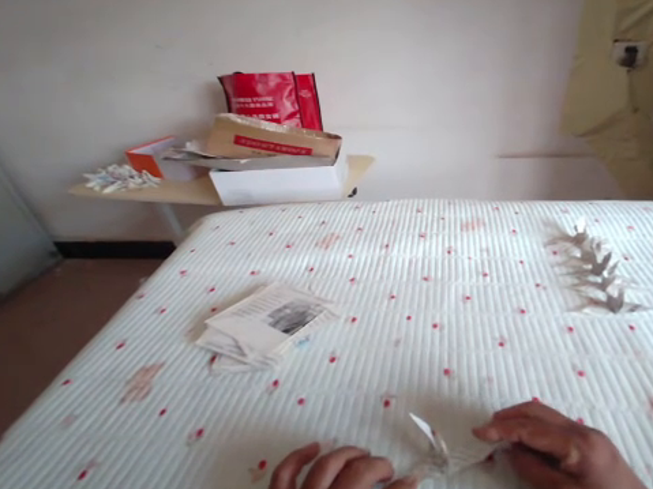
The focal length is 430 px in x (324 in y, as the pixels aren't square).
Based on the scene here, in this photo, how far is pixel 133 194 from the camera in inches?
48.23

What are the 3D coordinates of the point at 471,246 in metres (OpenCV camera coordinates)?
(0.215, 0.005, 0.616)

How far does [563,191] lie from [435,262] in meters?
1.000

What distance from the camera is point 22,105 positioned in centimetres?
155.6

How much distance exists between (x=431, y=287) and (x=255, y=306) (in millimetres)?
220

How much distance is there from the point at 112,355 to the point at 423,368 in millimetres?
341

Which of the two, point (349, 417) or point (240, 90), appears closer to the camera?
point (349, 417)

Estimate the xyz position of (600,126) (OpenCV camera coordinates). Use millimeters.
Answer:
(799, -455, 1113)

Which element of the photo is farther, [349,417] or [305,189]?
[305,189]

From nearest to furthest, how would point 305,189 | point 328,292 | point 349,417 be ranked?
1. point 349,417
2. point 328,292
3. point 305,189

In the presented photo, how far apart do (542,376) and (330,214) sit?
1.533 ft

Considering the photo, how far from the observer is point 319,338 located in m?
0.503

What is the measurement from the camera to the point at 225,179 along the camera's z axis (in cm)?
98.9

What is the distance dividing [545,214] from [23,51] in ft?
5.669

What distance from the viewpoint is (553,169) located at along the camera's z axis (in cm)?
129.4

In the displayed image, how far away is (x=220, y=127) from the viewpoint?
95.6 centimetres

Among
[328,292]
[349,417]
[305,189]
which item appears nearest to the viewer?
[349,417]

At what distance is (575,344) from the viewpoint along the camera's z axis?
17.07 inches

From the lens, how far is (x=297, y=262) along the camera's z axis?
0.650 meters

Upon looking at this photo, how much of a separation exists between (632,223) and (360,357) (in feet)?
1.639

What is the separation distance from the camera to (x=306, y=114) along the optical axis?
1.157 meters

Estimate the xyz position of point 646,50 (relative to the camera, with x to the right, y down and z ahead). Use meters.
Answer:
(0.856, -0.690, 0.971)

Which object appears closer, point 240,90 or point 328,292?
point 328,292
